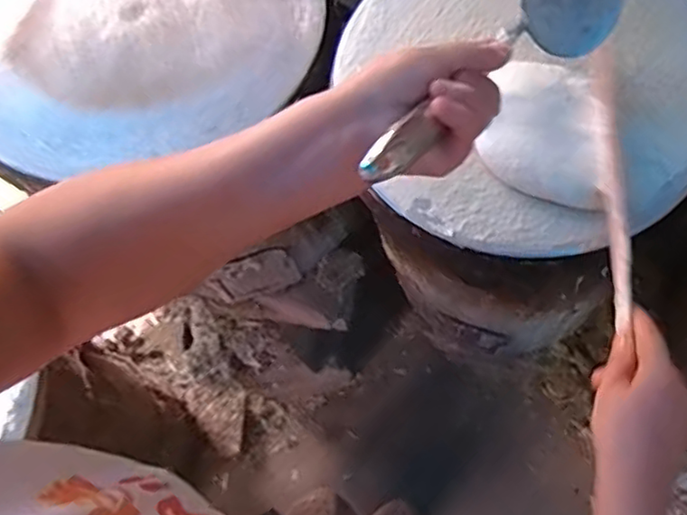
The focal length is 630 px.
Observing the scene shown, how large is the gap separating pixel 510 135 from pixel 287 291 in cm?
54.9

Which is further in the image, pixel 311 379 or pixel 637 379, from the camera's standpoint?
pixel 311 379

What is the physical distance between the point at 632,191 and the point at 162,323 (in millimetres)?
1221

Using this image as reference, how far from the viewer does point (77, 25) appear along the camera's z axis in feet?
2.274

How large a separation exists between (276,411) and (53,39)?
0.913 meters

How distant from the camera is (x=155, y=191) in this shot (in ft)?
1.161

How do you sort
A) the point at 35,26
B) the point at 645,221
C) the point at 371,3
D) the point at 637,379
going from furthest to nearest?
the point at 35,26
the point at 371,3
the point at 645,221
the point at 637,379

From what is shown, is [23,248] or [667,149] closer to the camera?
[23,248]

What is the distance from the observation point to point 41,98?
0.676 meters

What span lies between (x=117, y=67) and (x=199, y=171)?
37.7cm

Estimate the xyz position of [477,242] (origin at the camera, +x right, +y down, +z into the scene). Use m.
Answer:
(0.119, -0.013, 0.544)

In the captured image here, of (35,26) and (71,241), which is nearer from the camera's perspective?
(71,241)

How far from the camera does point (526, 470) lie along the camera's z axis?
125.4 centimetres

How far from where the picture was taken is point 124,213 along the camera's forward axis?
0.354m

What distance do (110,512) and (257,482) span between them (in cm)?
112.9

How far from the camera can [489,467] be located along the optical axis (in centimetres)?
129.4

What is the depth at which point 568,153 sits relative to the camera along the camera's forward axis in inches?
20.70

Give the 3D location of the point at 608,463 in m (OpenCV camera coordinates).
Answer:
(0.177, 0.138, 0.403)

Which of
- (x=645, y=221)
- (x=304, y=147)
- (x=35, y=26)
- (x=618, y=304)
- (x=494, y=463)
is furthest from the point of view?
(x=494, y=463)

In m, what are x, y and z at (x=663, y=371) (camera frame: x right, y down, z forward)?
(0.228, 0.082, 0.421)

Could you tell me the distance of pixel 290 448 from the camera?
55.45 inches

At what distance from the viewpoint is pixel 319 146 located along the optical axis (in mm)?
347

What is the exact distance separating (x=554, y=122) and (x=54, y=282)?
39.5 centimetres
